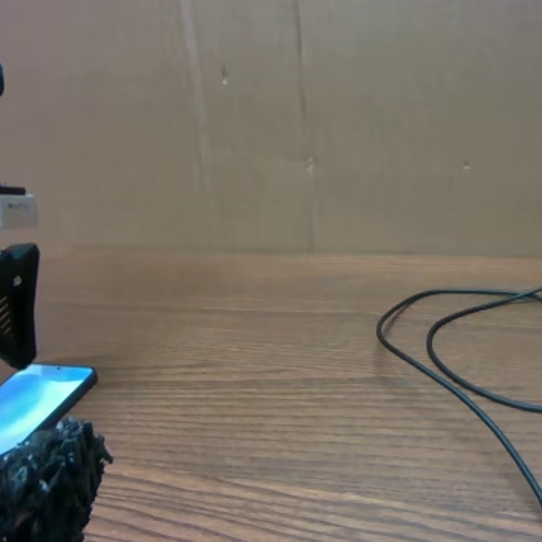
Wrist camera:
how much left or right till im lined up with the phone at (23,408)
Options: left: 253 mm | right: 253 mm
left: 253 mm
Tell me the along-axis distance from the gripper's tips to the phone at (23,408).
Options: 228 mm | 485 mm | 1030 mm
228 mm
